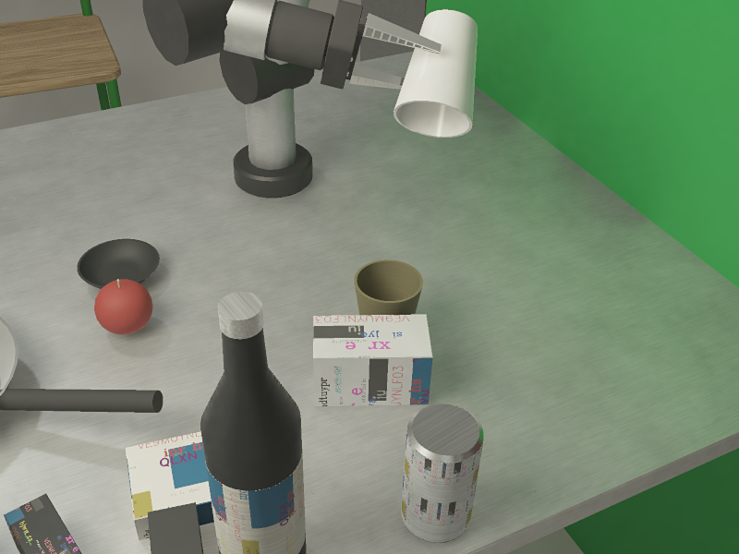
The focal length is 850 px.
(1) i need the depth for the bowl at (118, 262)
A. 202.2 cm B. 108.9 cm
Solution: B
(2) How far apart are the cup at (441, 78) and the bottle at (252, 442) in real space, point to point?
A. 44.0 cm B. 15.9 cm C. 73.2 cm D. 26.4 cm
Solution: A
(3) Which is at a greater distance from the camera, the box at (371, 360) or the bottle at (252, 442)?
A. the bottle B. the box
Solution: B
(4) Estimate the camera's range to the cup at (441, 78).
A. 86.8 cm B. 42.8 cm
Solution: A
